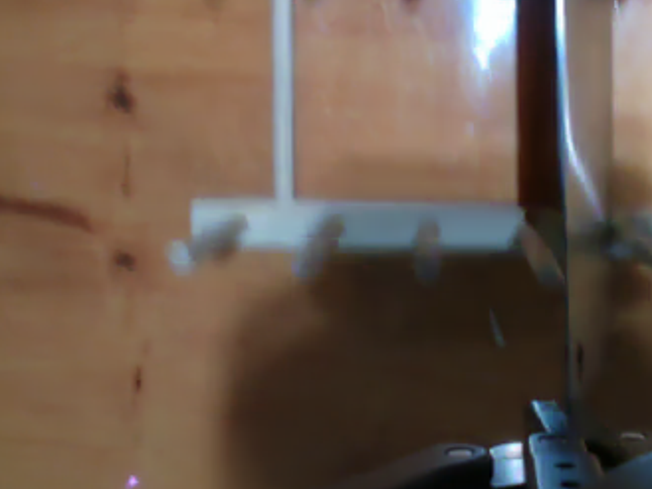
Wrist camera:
[request] Estimate the distance from the camera to the knife blade near 573,155. Round it. Spell it out.
[reply] thirty centimetres
[request] Estimate the distance from the camera to the rack near 353,224. Round it. Spell it out.
[reply] forty centimetres
[request] Estimate the distance from the camera to point 163,78. Round it. Spell it out.
[reply] forty-one centimetres
[request] Estimate the distance from the camera to point 395,406. Round it. Spell it out.
[reply] forty-two centimetres
[request] Estimate the distance from the camera to point 266,466. Round it. Spell it out.
[reply] forty-four centimetres
[request] Estimate the distance from the camera to point 100,268. Round it. Spell it out.
[reply] forty-three centimetres
[request] So how far is point 266,466 from point 100,268? Round it. Spell it out.
[reply] twelve centimetres
[request] Straight-line distance, the knife blade near 573,155 to point 395,406? Round it. Spell it out.
[reply] seventeen centimetres
